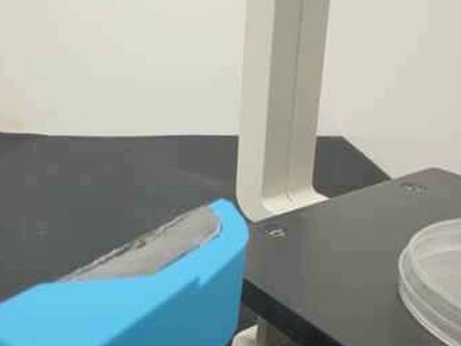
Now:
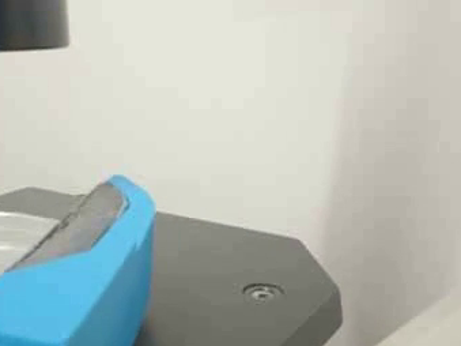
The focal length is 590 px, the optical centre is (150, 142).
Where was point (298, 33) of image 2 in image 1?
out of view
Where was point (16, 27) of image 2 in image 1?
out of view
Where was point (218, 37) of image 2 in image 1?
out of view
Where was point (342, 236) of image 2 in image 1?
out of view
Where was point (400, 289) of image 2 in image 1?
out of view
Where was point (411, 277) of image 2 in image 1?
out of view
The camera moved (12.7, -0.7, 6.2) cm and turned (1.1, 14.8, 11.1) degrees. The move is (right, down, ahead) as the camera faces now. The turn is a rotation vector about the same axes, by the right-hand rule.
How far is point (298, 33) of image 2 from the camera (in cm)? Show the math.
Match in image 1: out of view, so can't triangulate
Depth ≈ 35.1 cm
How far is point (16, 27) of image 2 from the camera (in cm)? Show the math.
Match in image 1: out of view, so can't triangulate
Depth ≈ 16.0 cm
